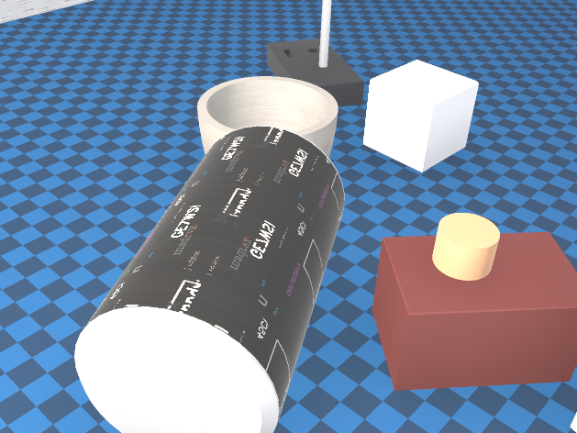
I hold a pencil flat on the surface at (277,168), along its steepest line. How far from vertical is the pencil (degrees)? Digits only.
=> 74
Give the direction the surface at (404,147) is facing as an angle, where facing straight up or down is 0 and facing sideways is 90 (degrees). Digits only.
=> 90
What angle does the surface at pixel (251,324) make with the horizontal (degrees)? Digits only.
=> 44
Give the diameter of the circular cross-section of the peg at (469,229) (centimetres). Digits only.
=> 2
